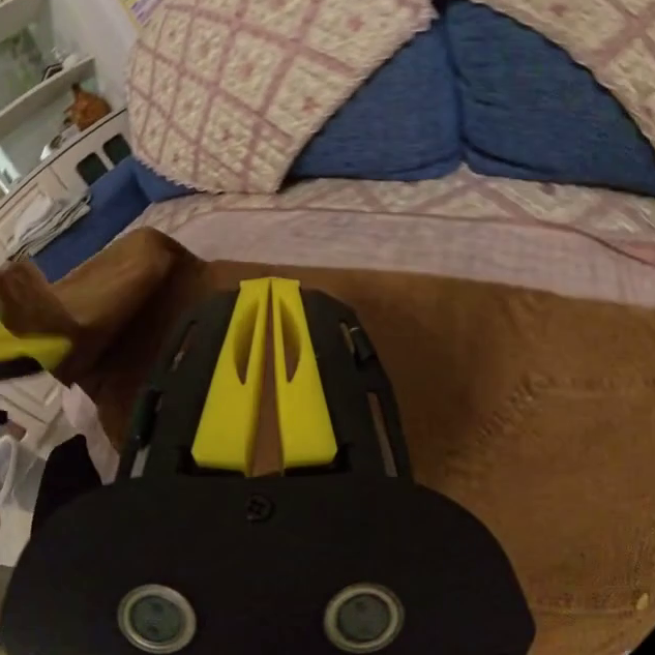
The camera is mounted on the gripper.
1. How far off is the spot at (329, 219) from the spot at (462, 183) (cm)? Round it. Tell me briefly.
I get 25 cm.
2. The spot at (239, 248) — depth (cm)? Round it. Tell me briefly.
Roughly 52 cm.
3. please estimate depth for the spot at (284, 69)
Answer in cm. Round it. Tell me briefly.
Estimated at 40 cm.
4. Which has the lower depth value, the spot at (509, 470) or the spot at (457, 300)? Tell me briefly.
Going with the spot at (509, 470).
5. Report the depth value at the spot at (329, 219). Answer in cm. Round it. Tell me briefly.
The spot at (329, 219) sits about 49 cm away.
